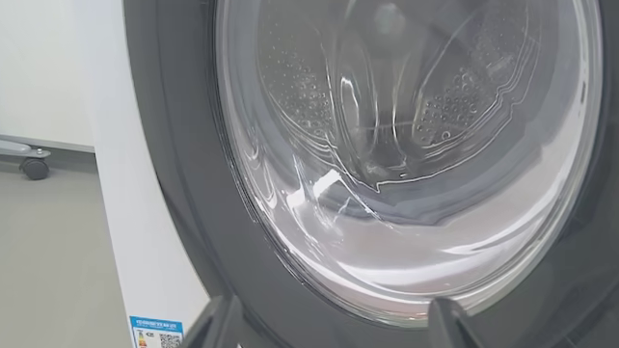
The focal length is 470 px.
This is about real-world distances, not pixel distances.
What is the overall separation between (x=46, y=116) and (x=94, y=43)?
801 mm

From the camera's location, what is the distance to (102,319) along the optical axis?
0.76m

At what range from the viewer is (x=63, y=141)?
1.17 metres

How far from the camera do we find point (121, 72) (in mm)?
458

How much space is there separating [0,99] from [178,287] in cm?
86.5

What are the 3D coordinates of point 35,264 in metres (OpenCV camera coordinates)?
(-0.510, 0.170, 0.889)

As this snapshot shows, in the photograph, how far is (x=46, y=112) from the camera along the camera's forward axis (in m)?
1.14

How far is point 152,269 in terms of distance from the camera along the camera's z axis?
53.3 cm

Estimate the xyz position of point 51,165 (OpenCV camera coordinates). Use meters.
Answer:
(-0.660, -0.017, 1.275)

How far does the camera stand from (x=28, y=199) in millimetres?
1123

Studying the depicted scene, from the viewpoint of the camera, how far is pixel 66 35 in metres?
1.06

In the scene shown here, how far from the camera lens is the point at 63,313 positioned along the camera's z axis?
2.513ft

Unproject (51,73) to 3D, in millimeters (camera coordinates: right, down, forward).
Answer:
(-553, -210, 1103)

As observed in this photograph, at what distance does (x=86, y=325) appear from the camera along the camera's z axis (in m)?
0.74
